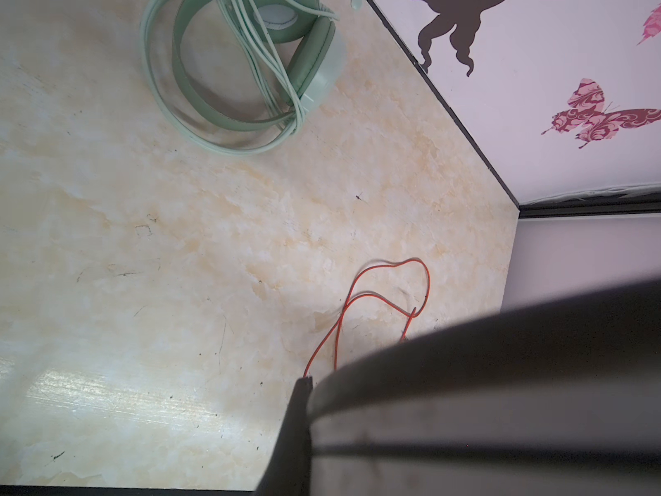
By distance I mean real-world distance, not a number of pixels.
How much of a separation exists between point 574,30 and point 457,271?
0.438m

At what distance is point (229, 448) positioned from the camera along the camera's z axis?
34.6 centimetres

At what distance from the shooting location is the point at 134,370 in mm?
282

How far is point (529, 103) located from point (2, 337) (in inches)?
33.96

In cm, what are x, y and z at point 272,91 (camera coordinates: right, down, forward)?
(-7.9, -19.9, 36.3)

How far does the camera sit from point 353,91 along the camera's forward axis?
0.446 meters

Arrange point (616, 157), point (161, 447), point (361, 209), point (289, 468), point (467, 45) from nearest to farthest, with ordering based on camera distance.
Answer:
point (289, 468), point (161, 447), point (361, 209), point (467, 45), point (616, 157)

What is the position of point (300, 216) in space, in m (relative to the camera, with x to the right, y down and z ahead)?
(-0.044, -0.043, 0.395)

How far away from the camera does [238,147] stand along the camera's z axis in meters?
0.338

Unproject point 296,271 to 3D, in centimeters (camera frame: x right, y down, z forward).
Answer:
(-5.0, 3.0, 39.3)

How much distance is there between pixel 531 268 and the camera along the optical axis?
81.9 cm

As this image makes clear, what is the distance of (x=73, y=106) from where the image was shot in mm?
244

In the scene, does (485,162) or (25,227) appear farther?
(485,162)

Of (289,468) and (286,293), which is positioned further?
(286,293)

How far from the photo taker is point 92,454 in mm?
266

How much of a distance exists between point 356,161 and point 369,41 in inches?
7.82

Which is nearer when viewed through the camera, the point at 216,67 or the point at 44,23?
the point at 44,23

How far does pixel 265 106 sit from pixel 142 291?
0.256m

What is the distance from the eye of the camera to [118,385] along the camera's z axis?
0.275m

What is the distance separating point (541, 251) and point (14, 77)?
106.3 cm

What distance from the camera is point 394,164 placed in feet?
1.671

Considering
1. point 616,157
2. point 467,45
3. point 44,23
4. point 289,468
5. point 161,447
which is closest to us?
point 289,468

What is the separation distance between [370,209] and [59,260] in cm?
40.1
